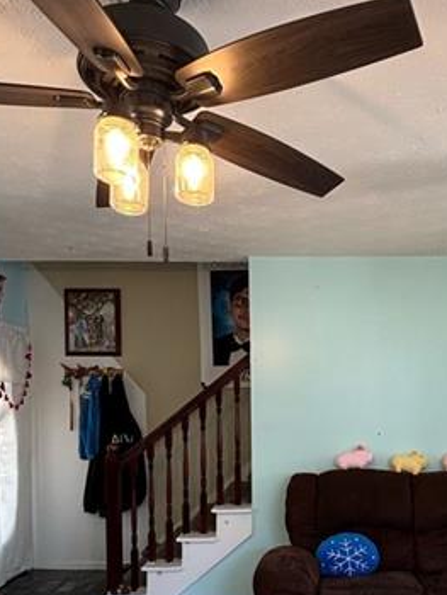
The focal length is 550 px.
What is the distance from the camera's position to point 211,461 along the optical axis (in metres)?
4.35

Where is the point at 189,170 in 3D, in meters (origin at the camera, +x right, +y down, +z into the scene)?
(-0.07, -0.28, 1.44)

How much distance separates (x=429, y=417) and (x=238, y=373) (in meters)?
1.37

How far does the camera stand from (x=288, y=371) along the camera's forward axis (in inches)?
146

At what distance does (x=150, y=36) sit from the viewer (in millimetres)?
1319

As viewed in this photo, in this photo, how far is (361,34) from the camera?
3.66 feet

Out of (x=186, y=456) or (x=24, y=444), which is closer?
(x=186, y=456)

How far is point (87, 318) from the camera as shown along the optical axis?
17.1 feet

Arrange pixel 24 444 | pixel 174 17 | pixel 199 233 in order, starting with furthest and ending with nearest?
pixel 24 444
pixel 199 233
pixel 174 17

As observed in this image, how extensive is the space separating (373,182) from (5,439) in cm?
360

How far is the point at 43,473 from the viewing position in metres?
4.99

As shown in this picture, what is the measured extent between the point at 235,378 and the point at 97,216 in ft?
4.68

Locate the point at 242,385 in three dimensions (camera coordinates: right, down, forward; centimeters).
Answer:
(15, 70, 416)

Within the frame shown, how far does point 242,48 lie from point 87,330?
4.26 m

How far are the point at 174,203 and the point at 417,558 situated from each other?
2424 millimetres

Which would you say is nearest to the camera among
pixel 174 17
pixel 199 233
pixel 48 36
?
pixel 174 17

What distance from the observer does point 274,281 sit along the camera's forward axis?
383 cm

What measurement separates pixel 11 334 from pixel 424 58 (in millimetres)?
4043

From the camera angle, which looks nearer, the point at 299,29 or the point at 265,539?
the point at 299,29

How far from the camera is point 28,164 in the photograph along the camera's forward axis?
258 cm

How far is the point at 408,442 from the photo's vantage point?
3496 mm

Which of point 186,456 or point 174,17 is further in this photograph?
point 186,456

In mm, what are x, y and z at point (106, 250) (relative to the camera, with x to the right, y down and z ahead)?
(-717, -240, 3807)
